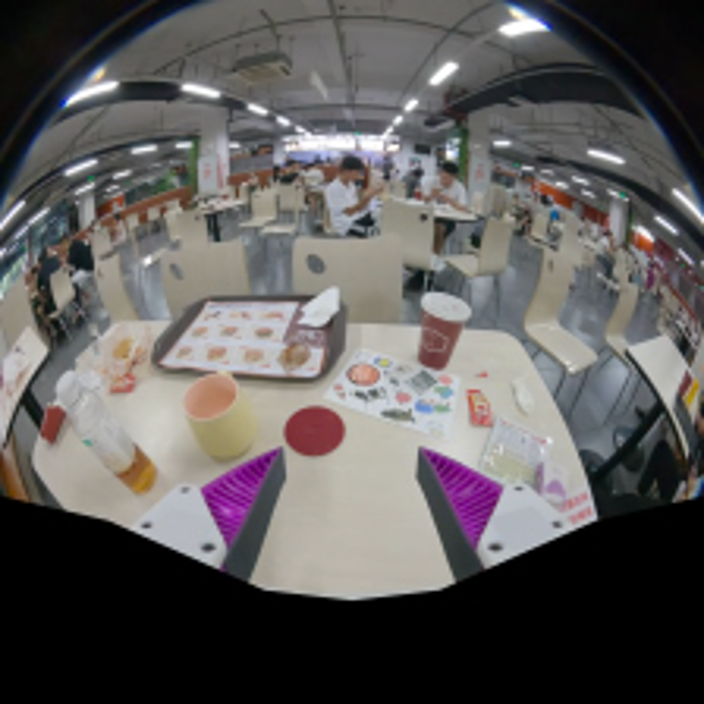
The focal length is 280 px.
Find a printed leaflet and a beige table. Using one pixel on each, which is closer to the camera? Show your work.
Printed leaflet: pixel (400, 391), depth ≈ 46.6 cm
Beige table: pixel (353, 520), depth ≈ 28.9 cm
Comparison: 28.9 < 46.6
Closer: beige table
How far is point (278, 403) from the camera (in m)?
0.44
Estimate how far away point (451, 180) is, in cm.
218.8
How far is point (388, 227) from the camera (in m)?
1.68
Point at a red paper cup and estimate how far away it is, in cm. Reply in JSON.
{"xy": [441, 331], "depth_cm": 45.3}
